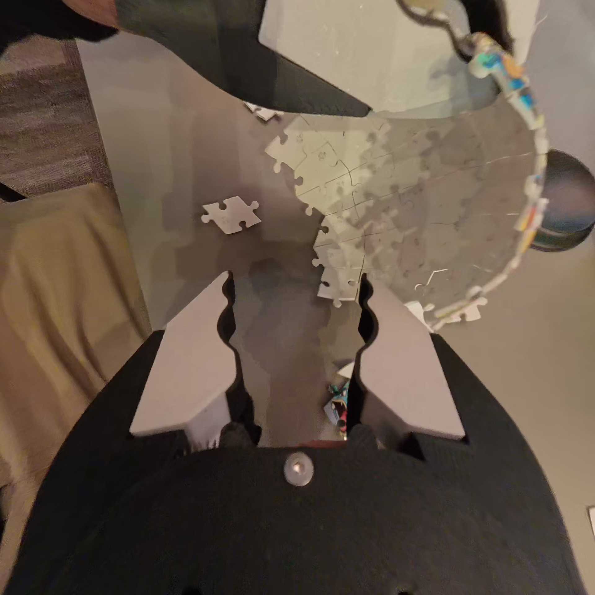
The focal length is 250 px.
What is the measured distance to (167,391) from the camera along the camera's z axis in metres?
0.068

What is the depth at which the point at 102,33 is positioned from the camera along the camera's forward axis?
0.361 feet

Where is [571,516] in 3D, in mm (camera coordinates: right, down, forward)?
(178, 143, 162)

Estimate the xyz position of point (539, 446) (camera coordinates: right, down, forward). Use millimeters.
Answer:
(165, 101, 169)

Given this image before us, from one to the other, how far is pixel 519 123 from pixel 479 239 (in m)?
0.040

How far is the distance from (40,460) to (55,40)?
1642 millimetres

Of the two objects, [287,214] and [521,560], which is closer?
[521,560]

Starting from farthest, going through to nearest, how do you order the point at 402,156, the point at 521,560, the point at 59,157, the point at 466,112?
the point at 59,157 → the point at 402,156 → the point at 466,112 → the point at 521,560

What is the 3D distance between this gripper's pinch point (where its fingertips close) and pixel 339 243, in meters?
0.053

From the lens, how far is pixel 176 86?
0.666 ft

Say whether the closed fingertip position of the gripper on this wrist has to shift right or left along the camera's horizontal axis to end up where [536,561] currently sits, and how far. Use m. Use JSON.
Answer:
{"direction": "right", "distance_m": 0.040}

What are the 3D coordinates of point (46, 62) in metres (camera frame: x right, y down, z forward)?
(-0.994, -0.932, 0.988)

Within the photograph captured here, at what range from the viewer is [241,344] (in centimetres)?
17.0

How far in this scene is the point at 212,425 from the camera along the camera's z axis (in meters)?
0.067

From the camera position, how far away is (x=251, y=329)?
0.172 meters

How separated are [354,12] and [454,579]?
122mm

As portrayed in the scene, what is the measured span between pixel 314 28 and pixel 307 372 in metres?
0.160

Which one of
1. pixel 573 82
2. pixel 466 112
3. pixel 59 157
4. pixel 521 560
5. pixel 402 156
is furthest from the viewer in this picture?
pixel 59 157

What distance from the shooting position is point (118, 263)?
0.611ft

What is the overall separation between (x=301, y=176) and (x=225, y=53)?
0.331ft

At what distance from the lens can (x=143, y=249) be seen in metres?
0.177

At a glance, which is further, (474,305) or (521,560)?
(474,305)

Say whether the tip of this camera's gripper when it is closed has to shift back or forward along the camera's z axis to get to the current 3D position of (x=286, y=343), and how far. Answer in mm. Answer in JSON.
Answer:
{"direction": "forward", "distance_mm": 20}

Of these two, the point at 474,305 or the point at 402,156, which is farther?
the point at 474,305

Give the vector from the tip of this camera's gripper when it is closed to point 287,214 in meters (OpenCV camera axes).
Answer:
(-0.008, -0.048, 0.037)

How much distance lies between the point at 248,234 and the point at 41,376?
0.532ft

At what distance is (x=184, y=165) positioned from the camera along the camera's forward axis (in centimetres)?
19.1
